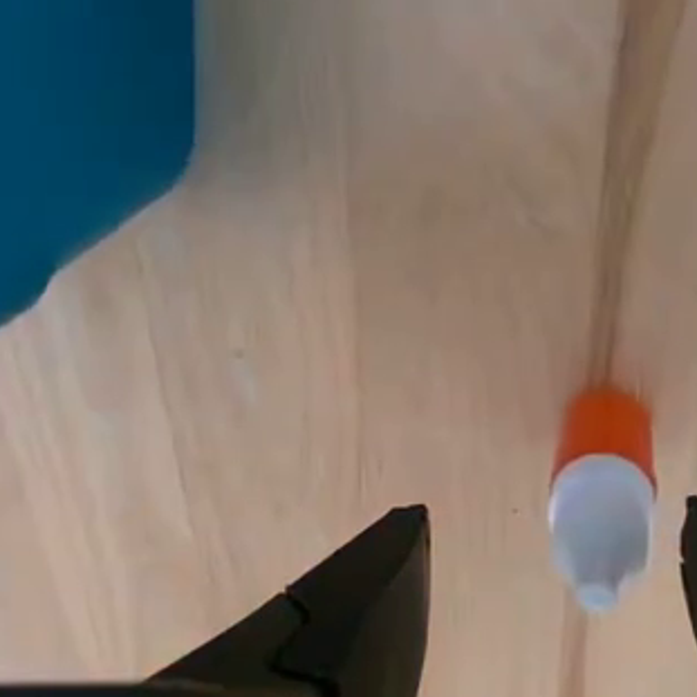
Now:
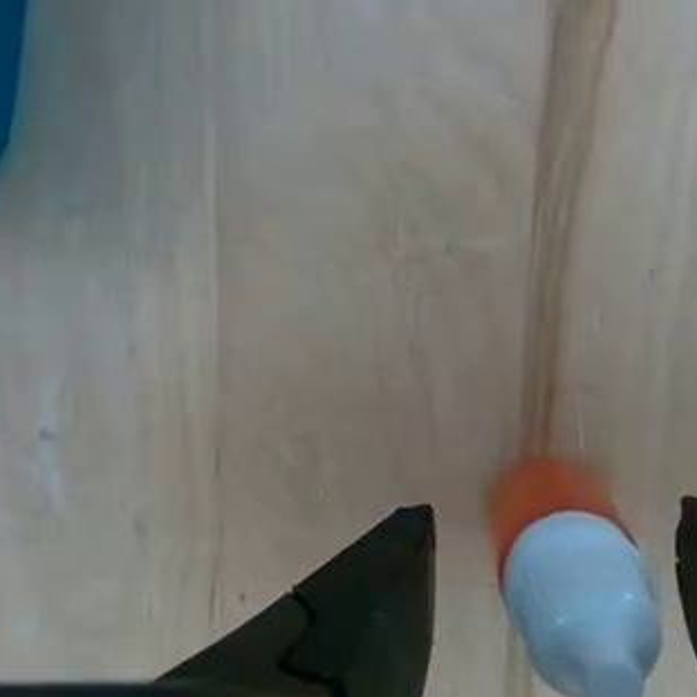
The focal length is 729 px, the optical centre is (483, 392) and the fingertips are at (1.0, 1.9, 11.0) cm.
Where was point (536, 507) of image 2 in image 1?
[582, 441]
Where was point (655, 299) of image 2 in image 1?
out of view
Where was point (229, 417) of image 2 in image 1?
[365, 345]
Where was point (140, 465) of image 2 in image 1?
[303, 375]
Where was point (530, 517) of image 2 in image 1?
[574, 453]
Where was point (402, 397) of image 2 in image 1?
[494, 335]
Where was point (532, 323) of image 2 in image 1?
[598, 282]
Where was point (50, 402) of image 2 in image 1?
[238, 328]
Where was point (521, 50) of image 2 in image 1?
[593, 49]
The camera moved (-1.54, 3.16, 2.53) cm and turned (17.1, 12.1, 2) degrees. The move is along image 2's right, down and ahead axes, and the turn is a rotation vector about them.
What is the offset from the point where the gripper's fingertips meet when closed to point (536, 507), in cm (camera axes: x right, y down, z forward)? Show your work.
Match in image 1: (582, 441)
Lens distortion: small
Without the rotation = (582, 441) rotated by (-17.1, -12.1, -2) degrees = (433, 670)
Parallax in y = 670 - 507 = 163 px
Pixels from centre = 670 - 392 = 278 px
Depth = (focal length · move down - pixels from centre · move ahead) / parallax = (729 · 3.16 - 278 · 2.53) / 163 = (2303.64 - 703.34) / 163 = 1600.3 / 163 = 9.8 cm
Right of the camera = (x - centre x) · depth / focal length = (536 - 483) · 9.8 / 729 = 0.7 cm
Down from the camera = (y - centre y) · depth / focal length = (507 - 392) · 9.8 / 729 = 1.5 cm
From the fingertips = (right, down, depth) - fingertips = (0.7, 1.5, 9.8) - (1.0, 1.9, 11.0) = (-0.3, -0.4, -1.2) cm
Between the fingers? yes
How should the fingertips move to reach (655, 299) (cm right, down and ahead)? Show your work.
Match in image 1: out of view, so can't triangulate
Estimated depth ≈ 11.4 cm
Right of the camera = (x - centre x) · depth / focal length = (655 - 483) · 11.4 / 729 = 2.7 cm
Down from the camera = (y - centre y) · depth / focal length = (299 - 392) · 11.4 / 729 = -1.5 cm
From the fingertips = (right, down, depth) - fingertips = (2.7, -1.5, 11.4) - (1.0, 1.9, 11.0) = (1.7, -3.4, 0.4) cm
Between the fingers? no
